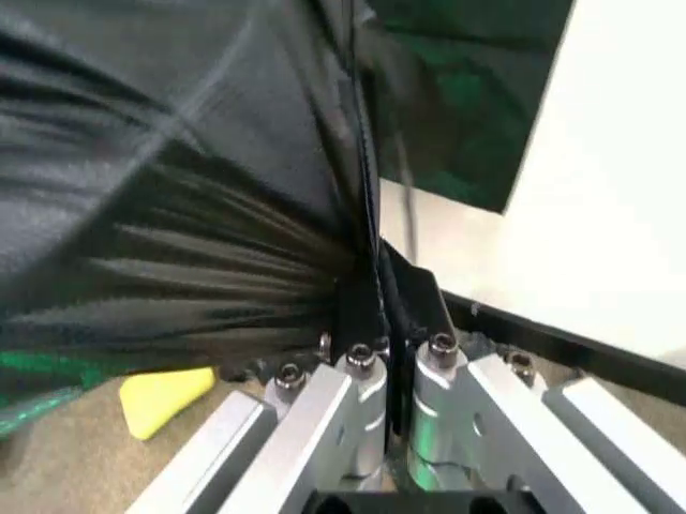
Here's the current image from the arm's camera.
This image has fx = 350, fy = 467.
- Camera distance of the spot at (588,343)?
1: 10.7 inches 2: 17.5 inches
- 2
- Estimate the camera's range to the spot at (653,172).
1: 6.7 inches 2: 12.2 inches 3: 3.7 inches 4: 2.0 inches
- 2
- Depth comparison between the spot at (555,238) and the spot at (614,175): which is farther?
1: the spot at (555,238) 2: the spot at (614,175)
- 1
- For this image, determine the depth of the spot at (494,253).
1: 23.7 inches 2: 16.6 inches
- 2
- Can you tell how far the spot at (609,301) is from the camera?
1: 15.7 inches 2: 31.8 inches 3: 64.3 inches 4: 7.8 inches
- 1
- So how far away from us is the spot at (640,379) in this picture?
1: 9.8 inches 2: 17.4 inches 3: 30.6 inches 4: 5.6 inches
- 2
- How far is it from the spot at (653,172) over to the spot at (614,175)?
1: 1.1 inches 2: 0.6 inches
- 1
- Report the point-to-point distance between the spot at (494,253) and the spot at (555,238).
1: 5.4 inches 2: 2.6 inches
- 2
